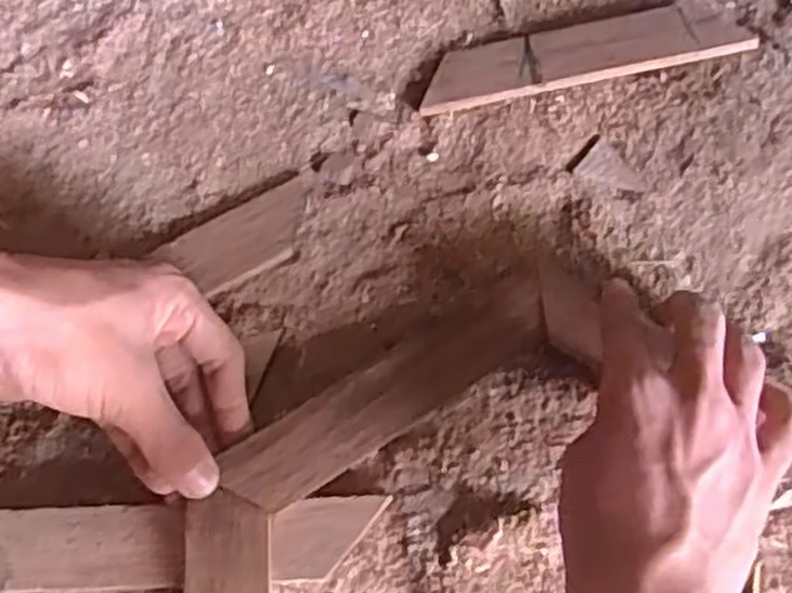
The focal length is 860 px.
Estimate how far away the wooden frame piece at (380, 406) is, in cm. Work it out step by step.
Edges: (225, 490), (540, 292)
True size ≈ 17.9 cm
Size in the image = √((540 - 225)² + (490 - 292)²) = 372 px
Depth = focal length · true size / size in the image = 860 · 17.9 / 372 = 41.4 cm
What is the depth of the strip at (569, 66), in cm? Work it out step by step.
Edges: (419, 104), (758, 36)
True size ≈ 19.4 cm
Size in the image = √((758 - 419)² + (104 - 36)²) = 346 px
Depth = focal length · true size / size in the image = 860 · 19.4 / 346 = 48.2 cm
